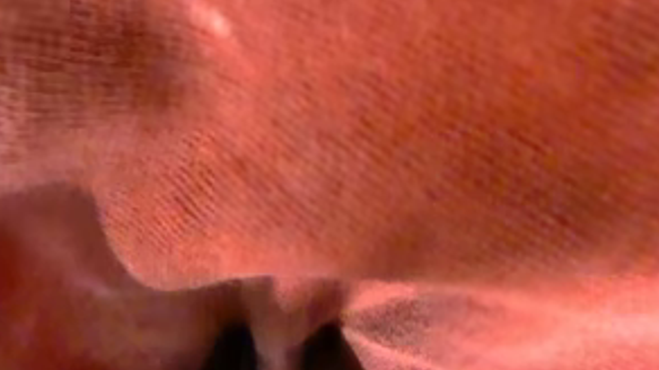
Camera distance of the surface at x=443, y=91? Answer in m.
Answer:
It's roughly 0.068 meters from the lens.
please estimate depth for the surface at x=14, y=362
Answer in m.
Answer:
The surface at x=14, y=362 sits about 0.084 meters away.
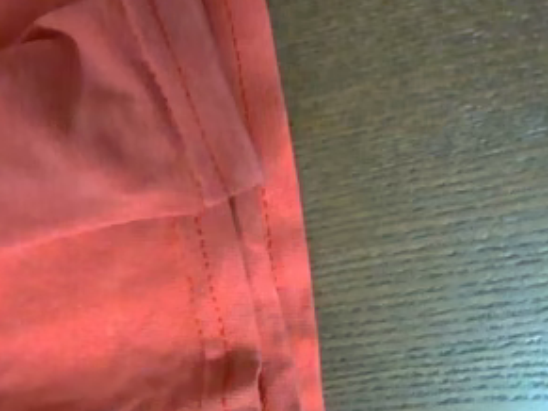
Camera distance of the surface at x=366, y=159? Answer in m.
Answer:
It's roughly 0.145 meters from the lens.
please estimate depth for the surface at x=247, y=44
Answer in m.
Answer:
The surface at x=247, y=44 sits about 0.139 meters away.
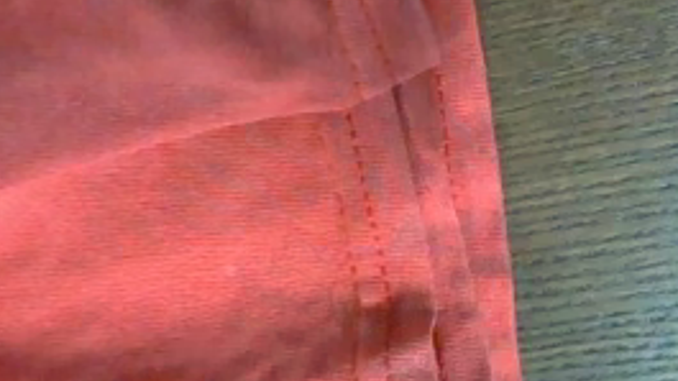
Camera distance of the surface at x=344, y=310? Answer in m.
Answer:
It's roughly 0.156 meters from the lens.
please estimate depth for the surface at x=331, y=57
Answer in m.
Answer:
The surface at x=331, y=57 sits about 0.138 meters away.
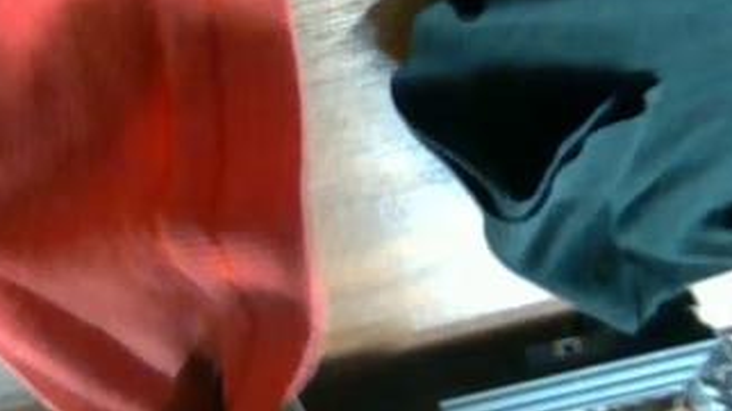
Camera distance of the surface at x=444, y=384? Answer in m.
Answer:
It's roughly 0.296 meters from the lens.
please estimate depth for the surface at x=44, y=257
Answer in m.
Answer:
The surface at x=44, y=257 sits about 0.131 meters away.
